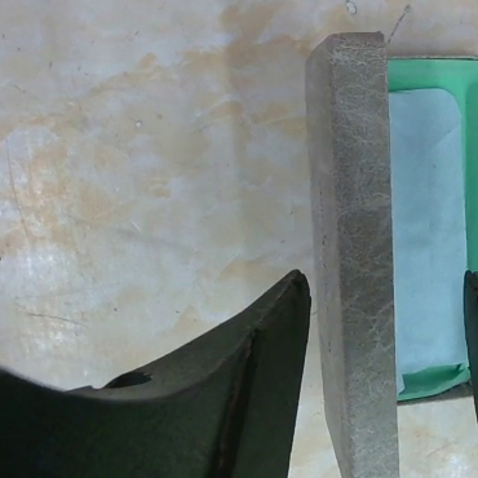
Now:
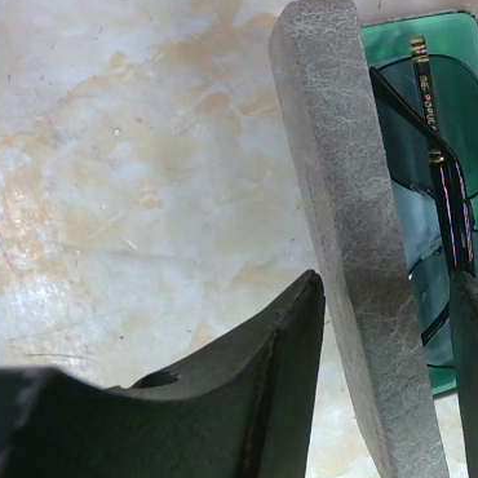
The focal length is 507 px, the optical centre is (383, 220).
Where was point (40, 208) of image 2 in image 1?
[60, 183]
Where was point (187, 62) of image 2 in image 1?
[210, 70]
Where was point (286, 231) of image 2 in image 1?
[278, 233]
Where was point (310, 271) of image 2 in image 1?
[295, 272]
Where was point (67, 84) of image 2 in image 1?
[100, 77]
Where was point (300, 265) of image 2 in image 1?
[286, 265]
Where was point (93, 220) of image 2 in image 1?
[105, 200]
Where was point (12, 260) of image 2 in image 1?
[28, 226]
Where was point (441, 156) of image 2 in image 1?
moved
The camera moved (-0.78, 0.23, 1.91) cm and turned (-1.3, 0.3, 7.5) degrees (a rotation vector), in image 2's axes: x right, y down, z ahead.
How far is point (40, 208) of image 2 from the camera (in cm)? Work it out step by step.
Match in image 1: (60, 183)
Lens distortion: too large to triangulate
Depth: about 18.6 cm
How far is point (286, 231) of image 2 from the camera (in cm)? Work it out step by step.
Match in image 1: (278, 233)
Lens distortion: small
With the camera's turn undone = (278, 233) rotated by (1.3, -0.3, -7.5) degrees = (277, 235)
Disparity in x = 277 - 286 = -9 px, too small to triangulate
Depth: about 21.0 cm
